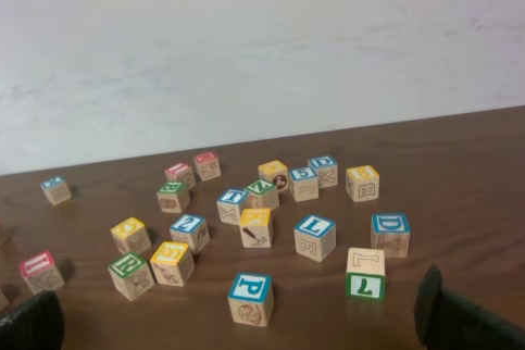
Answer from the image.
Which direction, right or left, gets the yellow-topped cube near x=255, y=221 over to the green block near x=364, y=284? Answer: right
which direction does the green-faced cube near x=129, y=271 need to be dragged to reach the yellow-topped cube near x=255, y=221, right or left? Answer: right
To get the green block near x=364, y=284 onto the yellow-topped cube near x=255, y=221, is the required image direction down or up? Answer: up
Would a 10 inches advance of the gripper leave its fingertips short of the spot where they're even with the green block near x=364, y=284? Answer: no
